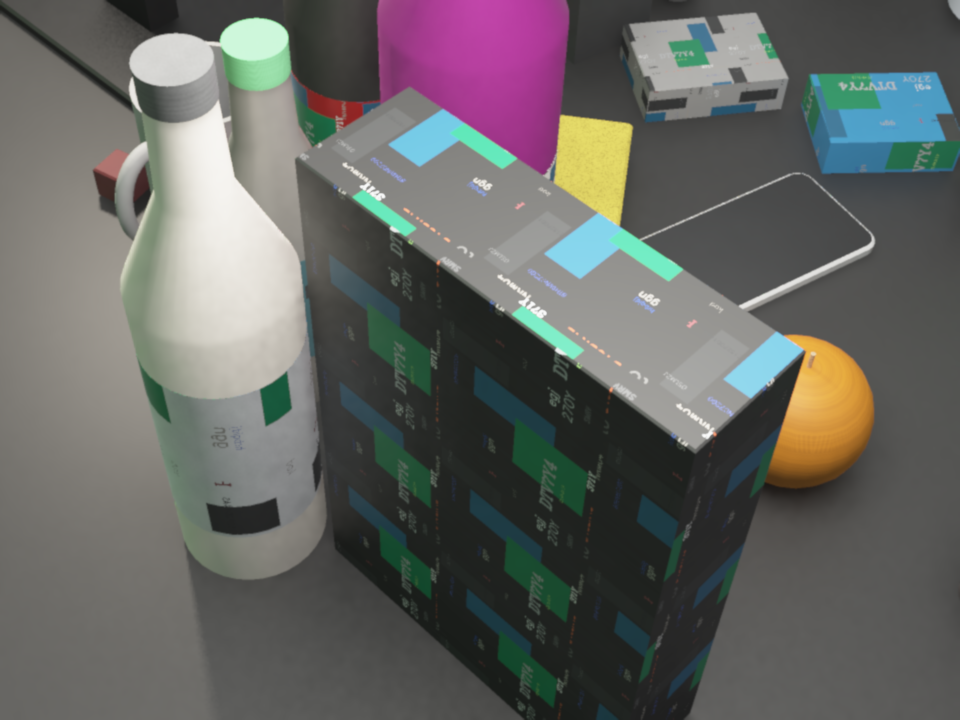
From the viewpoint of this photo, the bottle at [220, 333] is 0.567 m away.
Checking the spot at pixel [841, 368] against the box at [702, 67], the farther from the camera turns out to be the box at [702, 67].
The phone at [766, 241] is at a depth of 0.864 m.
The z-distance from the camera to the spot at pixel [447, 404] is 0.537 m.
